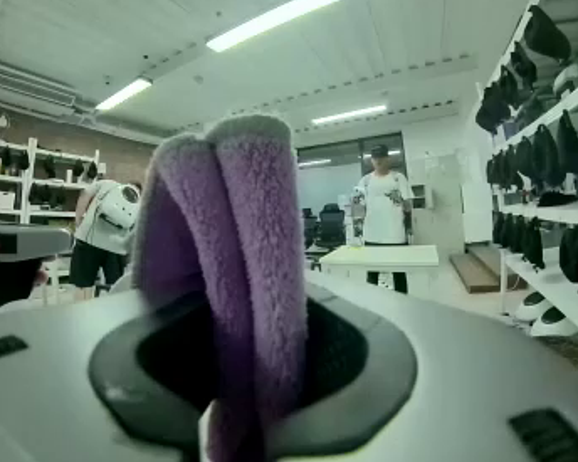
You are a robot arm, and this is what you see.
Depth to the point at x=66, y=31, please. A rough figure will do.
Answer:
Depth: 143 cm.
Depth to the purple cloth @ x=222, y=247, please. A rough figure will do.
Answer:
Depth: 8 cm.
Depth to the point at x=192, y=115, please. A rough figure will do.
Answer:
Depth: 413 cm.
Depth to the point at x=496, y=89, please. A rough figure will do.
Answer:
Depth: 120 cm.
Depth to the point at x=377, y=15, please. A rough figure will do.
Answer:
Depth: 180 cm.
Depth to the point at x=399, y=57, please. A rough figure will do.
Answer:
Depth: 256 cm.
